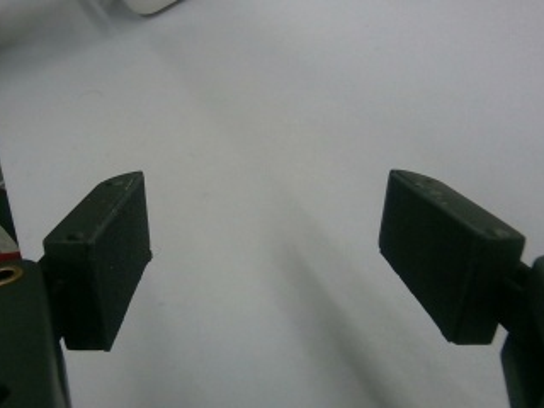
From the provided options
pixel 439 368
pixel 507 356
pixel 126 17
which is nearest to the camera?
pixel 507 356

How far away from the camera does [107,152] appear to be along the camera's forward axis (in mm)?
230

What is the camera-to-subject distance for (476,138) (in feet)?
0.626

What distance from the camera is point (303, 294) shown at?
0.522 feet

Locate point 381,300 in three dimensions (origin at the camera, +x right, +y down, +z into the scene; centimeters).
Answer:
(4.4, 3.9, 15.3)

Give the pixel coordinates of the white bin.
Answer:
(150, 5)

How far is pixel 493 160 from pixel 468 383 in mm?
103

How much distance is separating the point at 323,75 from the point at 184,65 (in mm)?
105

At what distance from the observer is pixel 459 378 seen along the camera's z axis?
0.134 metres

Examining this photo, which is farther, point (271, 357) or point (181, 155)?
point (181, 155)

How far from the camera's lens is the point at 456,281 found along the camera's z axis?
80 mm

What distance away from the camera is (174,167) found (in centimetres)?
21.2

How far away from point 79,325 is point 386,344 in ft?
0.372

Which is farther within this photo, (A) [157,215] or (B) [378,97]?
(B) [378,97]

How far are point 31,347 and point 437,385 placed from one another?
0.431 ft

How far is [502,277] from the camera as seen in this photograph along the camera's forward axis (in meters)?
0.076

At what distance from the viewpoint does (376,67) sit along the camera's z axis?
23.2 centimetres

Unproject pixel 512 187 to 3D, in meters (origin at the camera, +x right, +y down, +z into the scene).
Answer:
(0.106, -0.007, 0.173)
